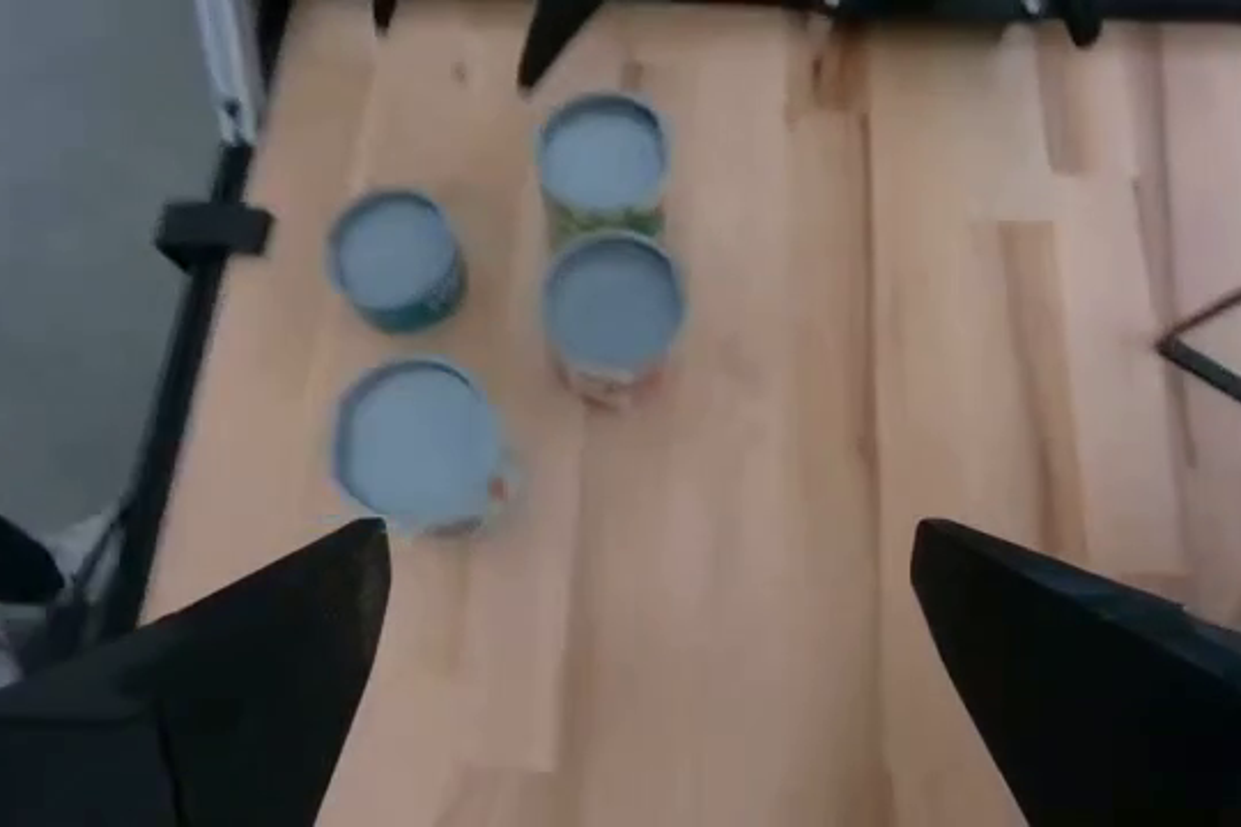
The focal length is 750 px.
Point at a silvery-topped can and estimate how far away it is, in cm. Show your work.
Location: (605, 136)
Endpoints: (541, 175), (669, 160)
Apparent size = √((669 − 541)² + (175 − 160)²) = 129 px
Actual size ≈ 5.8 cm
Distance from the camera = focal length × actual size / apparent size = 750 × 5.8 / 129 = 33.7 cm
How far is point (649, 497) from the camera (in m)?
0.35
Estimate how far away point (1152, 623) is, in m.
0.07
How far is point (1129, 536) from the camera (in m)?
0.34
